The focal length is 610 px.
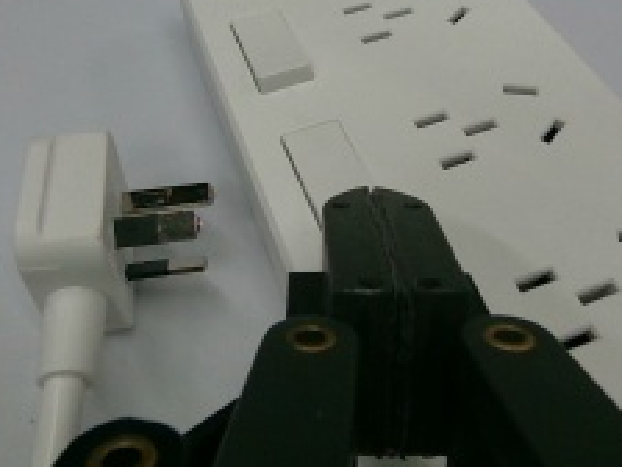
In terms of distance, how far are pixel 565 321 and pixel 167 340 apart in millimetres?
84

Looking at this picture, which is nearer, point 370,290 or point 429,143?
point 370,290

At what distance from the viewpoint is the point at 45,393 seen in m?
0.108

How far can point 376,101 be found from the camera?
0.458 feet

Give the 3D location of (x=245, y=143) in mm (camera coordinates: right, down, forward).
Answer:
(-15, -21, 136)

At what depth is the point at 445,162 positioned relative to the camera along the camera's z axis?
130 mm

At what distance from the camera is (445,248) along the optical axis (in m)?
0.085

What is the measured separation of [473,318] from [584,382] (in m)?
0.016

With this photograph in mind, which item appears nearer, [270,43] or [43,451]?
[43,451]

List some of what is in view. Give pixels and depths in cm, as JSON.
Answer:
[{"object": "white plug", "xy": [76, 226], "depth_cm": 11.4}]

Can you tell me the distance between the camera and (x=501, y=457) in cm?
6.2

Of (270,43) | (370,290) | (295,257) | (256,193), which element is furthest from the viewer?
(270,43)

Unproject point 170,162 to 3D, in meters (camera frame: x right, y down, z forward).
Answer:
(-0.039, -0.020, 0.167)

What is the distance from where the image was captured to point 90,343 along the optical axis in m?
0.115

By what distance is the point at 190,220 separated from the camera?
0.127 meters

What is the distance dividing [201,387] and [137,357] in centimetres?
1.7

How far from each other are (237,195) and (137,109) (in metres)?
0.047

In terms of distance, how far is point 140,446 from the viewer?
6.0 centimetres
